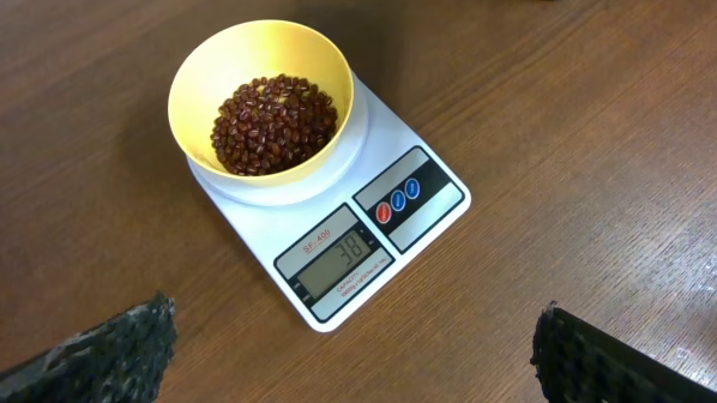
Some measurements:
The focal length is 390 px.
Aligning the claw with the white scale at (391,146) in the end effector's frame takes 2.4 centimetres to the right and 3.3 centimetres down.
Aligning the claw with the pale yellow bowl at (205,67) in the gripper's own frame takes 10.9 centimetres to the left and 2.8 centimetres up.
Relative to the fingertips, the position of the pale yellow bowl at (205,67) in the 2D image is higher.
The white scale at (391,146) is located 22.1 centimetres from the end effector's fingertips.
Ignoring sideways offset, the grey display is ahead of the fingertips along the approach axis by 15.6 centimetres.
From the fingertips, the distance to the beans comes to 21.4 centimetres.
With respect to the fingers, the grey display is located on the left.
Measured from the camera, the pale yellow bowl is 27.3 centimetres away.
